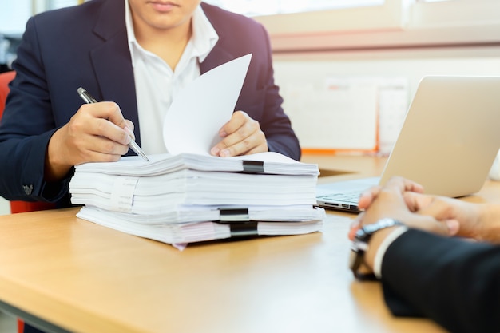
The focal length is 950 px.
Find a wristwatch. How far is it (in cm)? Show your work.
Position in the image: (363, 246)
Opposite edges: (354, 275), (380, 219)
Span in the image = sqrt((380 - 354)^2 + (275 - 219)^2) = 62 px
Actual span ≈ 6.2 cm
Depth = focal length * actual span / span in the image = 950 * 6.2 / 62 = 95.0 cm
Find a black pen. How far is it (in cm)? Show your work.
Position in the image: (132, 142)
Opposite edges: (78, 88), (148, 160)
Span in the image = sqrt((148 - 78)^2 + (160 - 88)^2) = 100 px
Actual span ≈ 13.6 cm
Depth = focal length * actual span / span in the image = 950 * 13.6 / 100 = 129.2 cm
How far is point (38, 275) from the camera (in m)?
0.955
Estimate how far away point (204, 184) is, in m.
1.042
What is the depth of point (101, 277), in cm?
94.8
